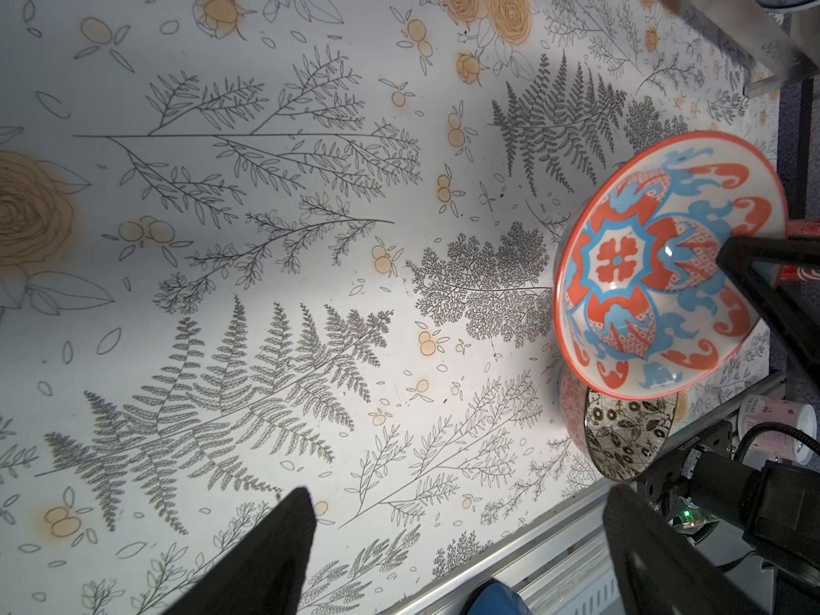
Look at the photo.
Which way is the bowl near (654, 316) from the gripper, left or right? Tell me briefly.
Confirmed: right.
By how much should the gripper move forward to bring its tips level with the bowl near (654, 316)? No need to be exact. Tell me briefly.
11 cm or so.
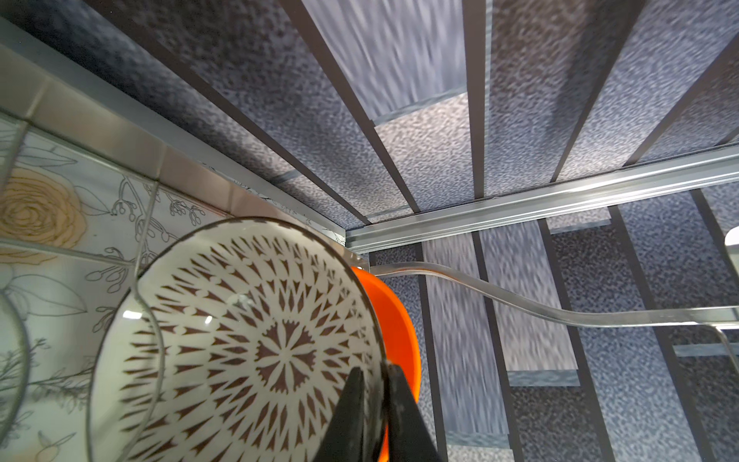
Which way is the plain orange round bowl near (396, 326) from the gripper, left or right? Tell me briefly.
Confirmed: right.
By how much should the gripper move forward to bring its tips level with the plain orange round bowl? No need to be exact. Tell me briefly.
5 cm or so.
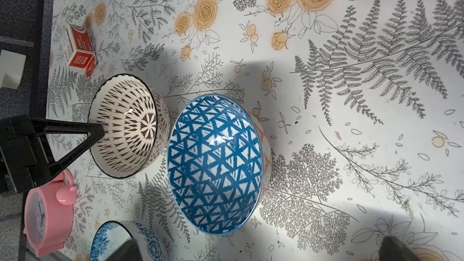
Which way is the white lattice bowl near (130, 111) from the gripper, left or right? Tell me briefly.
Confirmed: left.
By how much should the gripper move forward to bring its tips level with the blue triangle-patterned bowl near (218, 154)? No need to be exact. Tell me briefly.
18 cm or so.
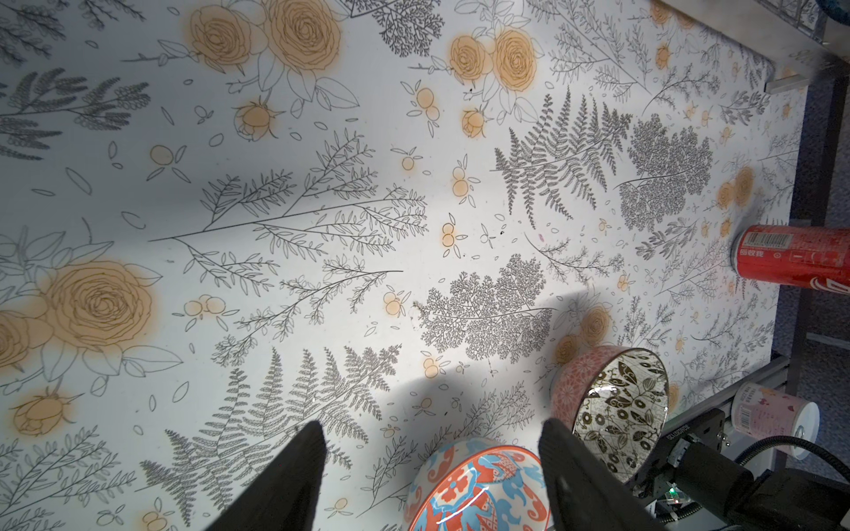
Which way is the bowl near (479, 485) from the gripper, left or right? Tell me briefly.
Confirmed: right.
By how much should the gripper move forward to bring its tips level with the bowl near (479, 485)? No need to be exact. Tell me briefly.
9 cm or so.
